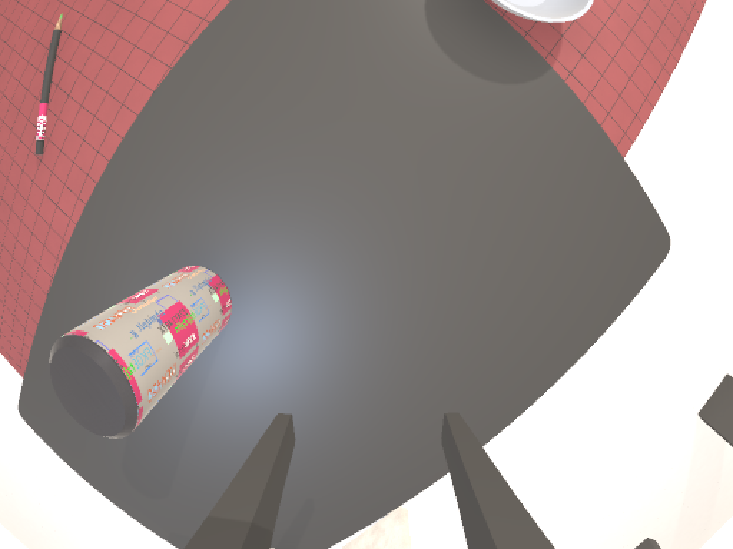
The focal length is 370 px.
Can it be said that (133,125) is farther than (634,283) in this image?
No

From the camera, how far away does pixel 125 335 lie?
0.440 ft

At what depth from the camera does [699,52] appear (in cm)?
84.6

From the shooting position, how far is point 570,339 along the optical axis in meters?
0.257

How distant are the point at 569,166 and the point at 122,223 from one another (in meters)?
0.331

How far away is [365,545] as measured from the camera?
1289mm

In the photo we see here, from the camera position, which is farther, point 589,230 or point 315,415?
point 315,415

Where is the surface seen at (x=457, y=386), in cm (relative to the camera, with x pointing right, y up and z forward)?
(7.0, -8.6, 26.6)

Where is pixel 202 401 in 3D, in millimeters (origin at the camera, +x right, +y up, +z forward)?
(-136, -105, 272)

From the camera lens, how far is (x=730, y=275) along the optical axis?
107.9 cm

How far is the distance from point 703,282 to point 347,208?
167.2 cm

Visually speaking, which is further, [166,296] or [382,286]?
[382,286]

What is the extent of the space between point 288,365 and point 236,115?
18.1 cm

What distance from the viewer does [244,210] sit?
0.766 ft

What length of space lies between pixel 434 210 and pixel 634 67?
0.210 metres

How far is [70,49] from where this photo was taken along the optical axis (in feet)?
0.645

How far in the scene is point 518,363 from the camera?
0.859ft

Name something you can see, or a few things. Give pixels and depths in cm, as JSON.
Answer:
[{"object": "pen", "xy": [47, 87], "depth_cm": 19.9}, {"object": "can", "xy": [138, 350], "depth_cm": 13.5}]
